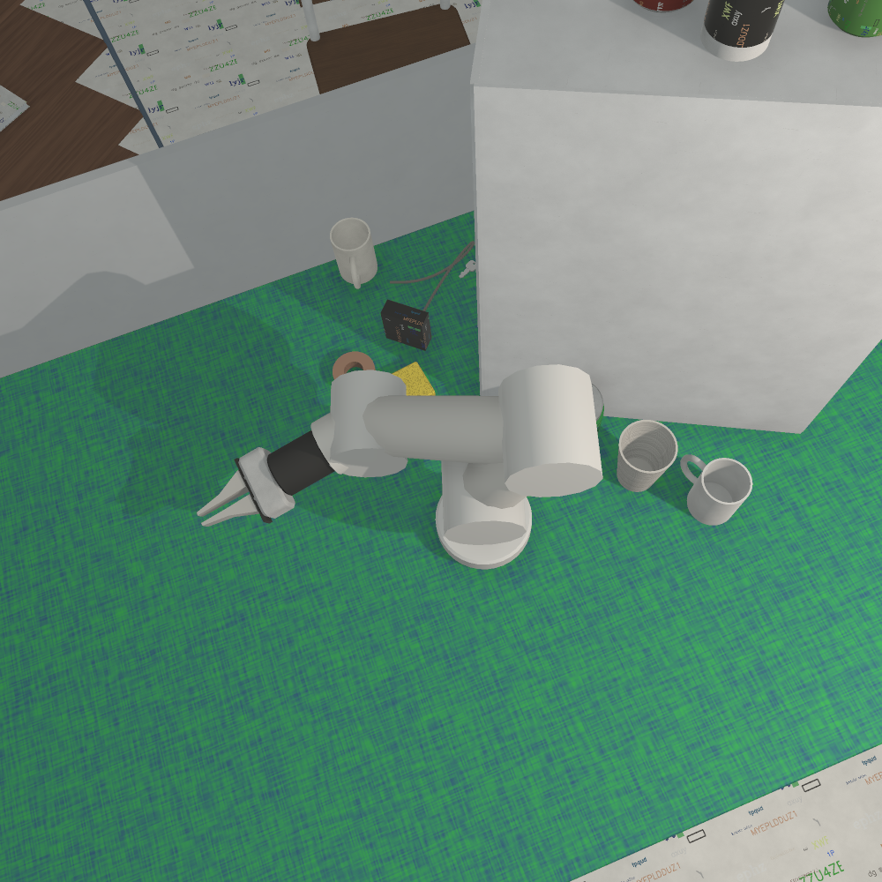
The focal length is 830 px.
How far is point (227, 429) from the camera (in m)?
1.356
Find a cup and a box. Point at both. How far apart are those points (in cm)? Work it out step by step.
Cup: at (645, 454), depth ~ 127.5 cm
Box: at (407, 325), depth ~ 133.4 cm
Difference in the image plane ~ 42.3 cm
Depth difference = 133.4 - 127.5 = 5.9 cm
Straight-line distance = sqrt(difference in the image plane**2 + depth difference**2) = sqrt(42.3**2 + 5.9**2) = 42.7 cm
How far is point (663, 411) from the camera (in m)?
1.285
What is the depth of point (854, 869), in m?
1.859
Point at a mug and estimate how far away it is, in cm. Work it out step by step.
Location: (721, 485)
Opposite edges: (716, 459), (716, 524)
Apparent size = 524 - 459 = 65 px
True size ~ 9.9 cm
Distance = focal length * true size / apparent size = 830 * 9.9 / 65 = 126.4 cm
